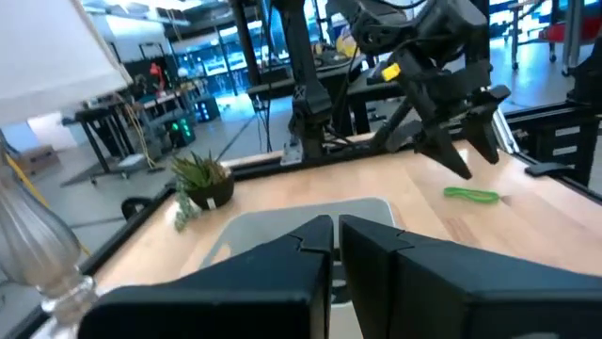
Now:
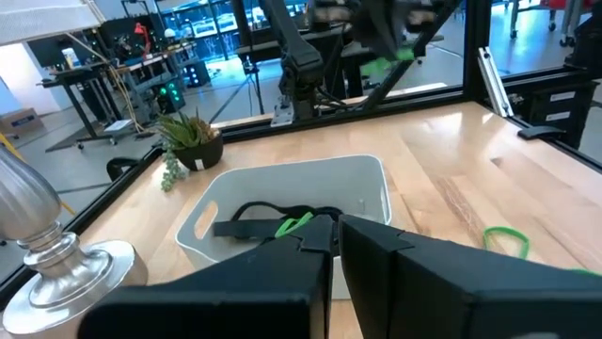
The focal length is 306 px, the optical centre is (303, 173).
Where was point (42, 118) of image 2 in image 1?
[59, 154]
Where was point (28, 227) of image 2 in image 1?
[50, 275]
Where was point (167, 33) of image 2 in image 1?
[181, 72]
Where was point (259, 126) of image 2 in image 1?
[269, 165]
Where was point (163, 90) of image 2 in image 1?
[175, 126]
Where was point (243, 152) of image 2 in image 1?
[253, 190]
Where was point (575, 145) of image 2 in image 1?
[584, 181]
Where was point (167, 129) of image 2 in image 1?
[181, 170]
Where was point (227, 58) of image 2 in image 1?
[236, 94]
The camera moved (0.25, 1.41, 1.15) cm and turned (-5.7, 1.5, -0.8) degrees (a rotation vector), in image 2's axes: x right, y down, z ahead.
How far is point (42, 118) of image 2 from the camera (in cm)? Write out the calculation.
In image 1: (59, 154)
Lens distortion: small
With the camera's turn undone = (59, 154) rotated by (5.7, -1.5, 0.8) degrees = (43, 119)
Shift in x = 43 - 42 = 1 px, too small to triangulate
Estimated depth ≈ 412.4 cm
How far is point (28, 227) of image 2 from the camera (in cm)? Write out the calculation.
In image 1: (50, 275)
Lens distortion: small
With the camera's turn undone = (50, 275) rotated by (5.7, -1.5, 0.8) degrees = (42, 240)
Shift in x = 42 - 28 = 14 px
Pixels from centre = 42 - 303 = -261 px
Depth = (focal length × move right - pixels from centre × move ahead) / shift = (306 × 0.25 - (-261) × 1.15) / 14 = (76.5 - (-300.15)) / 14 = 376.65 / 14 = 26.9 cm
